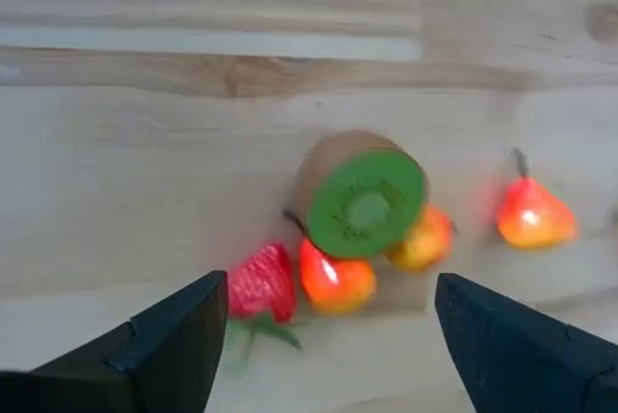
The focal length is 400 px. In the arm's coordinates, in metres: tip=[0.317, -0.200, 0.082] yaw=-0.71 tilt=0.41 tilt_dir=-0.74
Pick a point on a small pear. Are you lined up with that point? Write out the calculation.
Small pear: at (531, 216)
Spot straight below the gripper: (255, 216)
Error right in the image ≈ 0.128 m
Error up in the image ≈ -0.008 m
Image right, in the arm's axes = (cos(yaw), sin(yaw)) = (cos(-0.71), sin(-0.71)) = (0.758, -0.652)
Image up, in the arm's axes = (-sin(yaw), cos(yaw)) = (0.652, 0.758)
Move = error right × image right + error up × image up = 0.128 × (0.758, -0.652) + (-0.008) × (0.652, 0.758) = (0.092, -0.090) m
Goal = tip + move = (0.317, -0.200) + (0.092, -0.090) = (0.409, -0.290) m
Length of the move = √(0.092² + (-0.090)²) = 0.129 m
Lined up (within 0.02 m)? 0.129 ≥ 0.02, so no
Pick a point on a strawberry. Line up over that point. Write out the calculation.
Strawberry: at (262, 283)
Spot straight below the gripper: (255, 216)
Error right in the image ≈ -0.006 m
Error up in the image ≈ -0.018 m
Image right, in the arm's axes = (cos(yaw), sin(yaw)) = (cos(-0.71), sin(-0.71)) = (0.758, -0.652)
Image up, in the arm's axes = (-sin(yaw), cos(yaw)) = (0.652, 0.758)
Move = error right × image right + error up × image up = -0.006 × (0.758, -0.652) + (-0.018) × (0.652, 0.758) = (-0.016, -0.010) m
Goal = tip + move = (0.317, -0.200) + (-0.016, -0.010) = (0.301, -0.210) m
Length of the move = √((-0.016)² + (-0.010)²) = 0.019 m
Lined up to begin with (within 0.02 m)? 0.019 < 0.02, so yes
